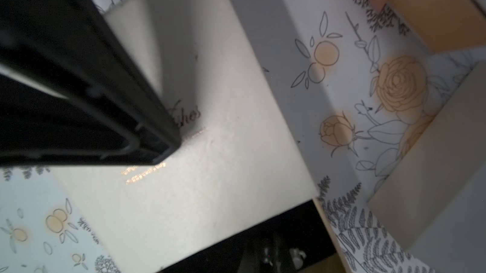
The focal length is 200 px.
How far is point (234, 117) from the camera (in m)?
0.08
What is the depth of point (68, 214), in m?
0.12
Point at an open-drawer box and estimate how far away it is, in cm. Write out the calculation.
Location: (159, 211)
Opposite edges: (78, 207), (281, 113)
Span in the image = √((281 - 78)² + (207 - 113)²) = 224 px
Actual span ≈ 9.1 cm
Depth = focal length · actual span / span in the image = 200 · 9.1 / 224 = 8.1 cm
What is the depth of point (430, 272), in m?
0.13
